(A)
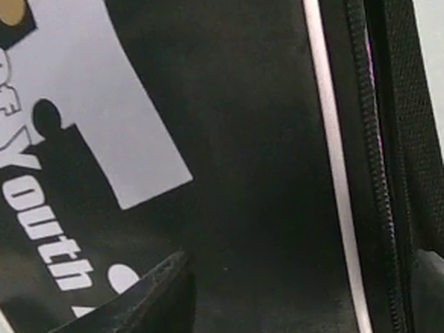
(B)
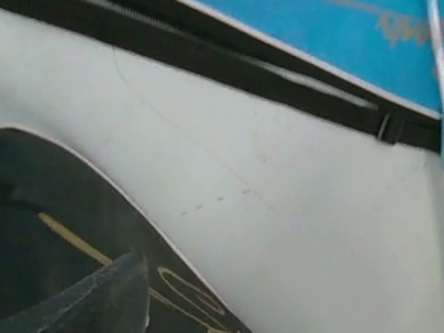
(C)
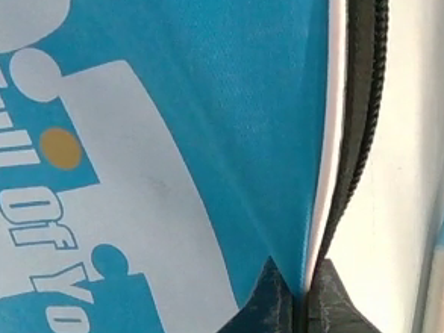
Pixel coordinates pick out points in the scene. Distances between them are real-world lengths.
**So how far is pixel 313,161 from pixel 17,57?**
10.8 cm

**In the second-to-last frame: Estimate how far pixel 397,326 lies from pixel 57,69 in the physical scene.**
33.6 cm

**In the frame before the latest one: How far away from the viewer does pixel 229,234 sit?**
39.0 cm

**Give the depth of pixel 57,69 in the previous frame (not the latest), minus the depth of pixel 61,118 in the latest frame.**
13.3 cm

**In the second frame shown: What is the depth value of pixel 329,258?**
43.4 cm

